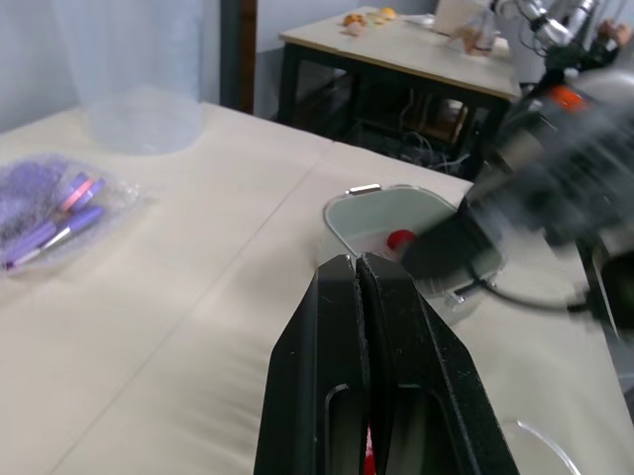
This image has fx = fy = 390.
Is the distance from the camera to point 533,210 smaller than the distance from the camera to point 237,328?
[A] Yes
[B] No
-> A
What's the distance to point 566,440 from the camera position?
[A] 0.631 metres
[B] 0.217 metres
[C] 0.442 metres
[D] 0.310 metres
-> D
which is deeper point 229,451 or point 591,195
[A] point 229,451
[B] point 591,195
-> A
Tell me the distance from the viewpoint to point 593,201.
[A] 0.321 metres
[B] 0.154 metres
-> B
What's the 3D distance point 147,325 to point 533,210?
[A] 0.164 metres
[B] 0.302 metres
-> B
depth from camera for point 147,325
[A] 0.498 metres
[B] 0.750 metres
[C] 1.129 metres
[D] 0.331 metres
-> D
